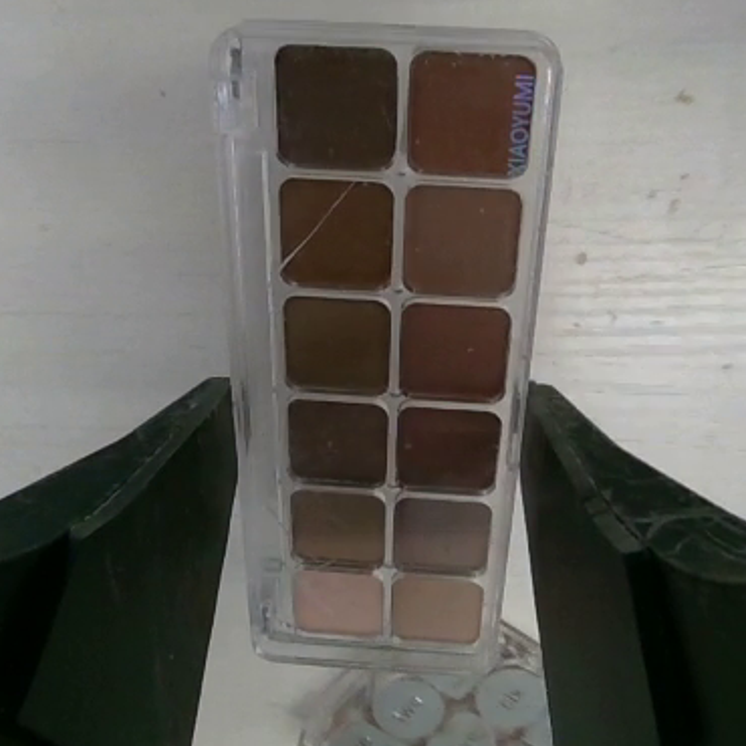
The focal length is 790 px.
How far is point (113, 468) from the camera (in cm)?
9.9
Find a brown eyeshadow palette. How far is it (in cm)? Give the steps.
Position in the image: (394, 347)
Edges: (231, 339), (531, 353)
Apparent size = √((531 - 231)² + (353 - 339)²) = 300 px
Physical size ≈ 5.0 cm
Distance = focal length × physical size / apparent size = 790 × 5.0 / 300 = 13.2 cm
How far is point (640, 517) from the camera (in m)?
0.083
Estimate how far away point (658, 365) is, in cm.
20.0
